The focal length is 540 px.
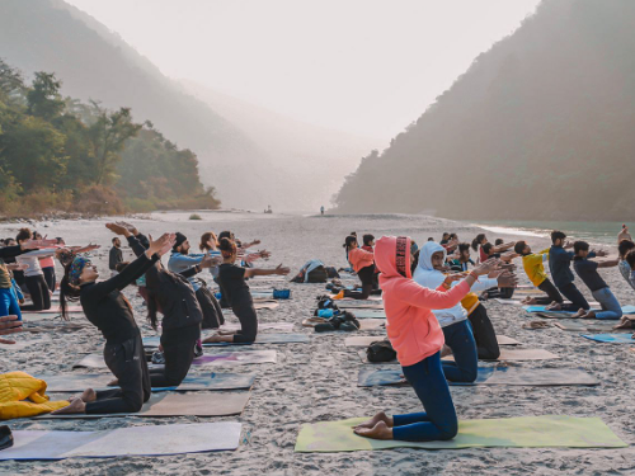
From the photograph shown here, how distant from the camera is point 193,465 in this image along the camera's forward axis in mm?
4250

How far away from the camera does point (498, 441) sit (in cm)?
442

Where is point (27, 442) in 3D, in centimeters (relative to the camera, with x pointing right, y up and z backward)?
(-245, -174, -478)

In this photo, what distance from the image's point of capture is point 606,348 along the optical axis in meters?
7.64

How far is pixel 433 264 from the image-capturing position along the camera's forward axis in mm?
5387

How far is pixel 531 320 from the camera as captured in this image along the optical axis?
10.1m

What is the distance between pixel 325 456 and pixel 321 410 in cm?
112

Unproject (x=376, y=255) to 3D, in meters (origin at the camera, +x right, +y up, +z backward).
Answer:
(0.47, -0.14, -4.24)

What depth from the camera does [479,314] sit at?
23.6 ft

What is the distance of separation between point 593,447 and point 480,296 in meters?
8.52

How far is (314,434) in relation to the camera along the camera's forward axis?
4772 mm

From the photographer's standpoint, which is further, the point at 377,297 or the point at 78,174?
the point at 78,174

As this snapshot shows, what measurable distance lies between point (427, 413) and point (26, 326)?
848cm

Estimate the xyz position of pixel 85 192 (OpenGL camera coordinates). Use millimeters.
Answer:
(-21365, 4227, -51939)

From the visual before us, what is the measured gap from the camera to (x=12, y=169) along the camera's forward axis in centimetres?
4415

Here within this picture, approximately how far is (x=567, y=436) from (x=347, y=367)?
10.4 ft

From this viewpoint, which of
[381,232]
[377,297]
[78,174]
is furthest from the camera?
[78,174]

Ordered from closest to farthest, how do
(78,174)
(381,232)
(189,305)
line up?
1. (189,305)
2. (381,232)
3. (78,174)

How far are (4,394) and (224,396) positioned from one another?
2.09m

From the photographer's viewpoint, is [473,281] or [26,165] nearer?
[473,281]

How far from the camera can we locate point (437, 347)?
4.28 m

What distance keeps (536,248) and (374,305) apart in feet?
68.7

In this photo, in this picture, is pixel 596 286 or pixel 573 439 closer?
pixel 573 439
